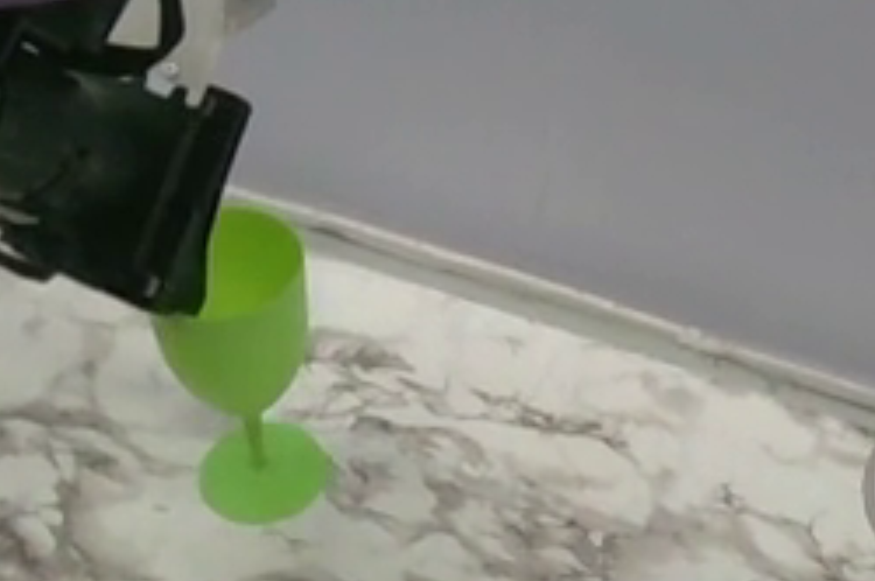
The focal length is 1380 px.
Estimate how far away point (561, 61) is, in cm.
77.8
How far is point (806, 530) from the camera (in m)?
0.768
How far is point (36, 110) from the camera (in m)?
0.473
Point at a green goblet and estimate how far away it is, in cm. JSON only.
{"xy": [239, 355], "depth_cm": 68.1}
